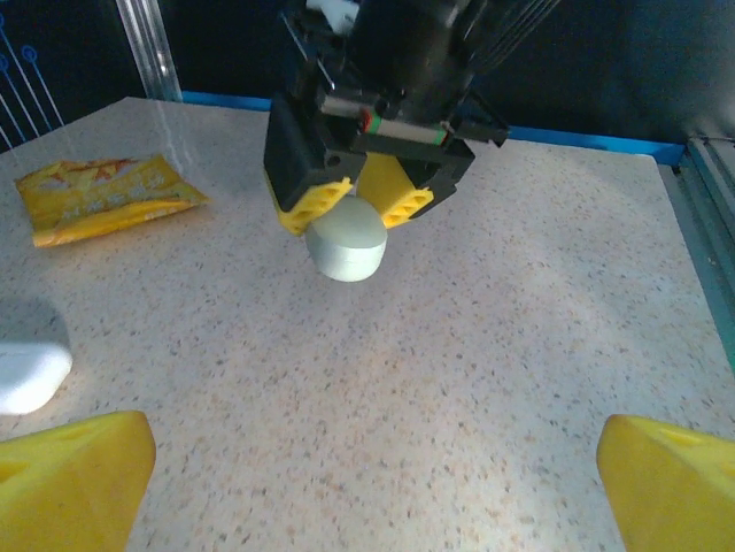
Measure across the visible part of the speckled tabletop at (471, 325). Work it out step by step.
True size ≈ 43.4 cm
Opposite edges: (47, 325), (713, 325)
Size in pixels = 713 − 47 = 666 px
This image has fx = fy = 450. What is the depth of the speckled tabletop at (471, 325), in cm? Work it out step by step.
Depth = focal length × true size / size in pixels = 450 × 43.4 / 666 = 29.3 cm
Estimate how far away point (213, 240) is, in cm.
36.6
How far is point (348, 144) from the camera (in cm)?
18.5
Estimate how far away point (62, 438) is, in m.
0.074
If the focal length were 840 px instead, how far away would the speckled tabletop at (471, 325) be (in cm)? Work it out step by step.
Depth = focal length × true size / size in pixels = 840 × 43.4 / 666 = 54.7 cm
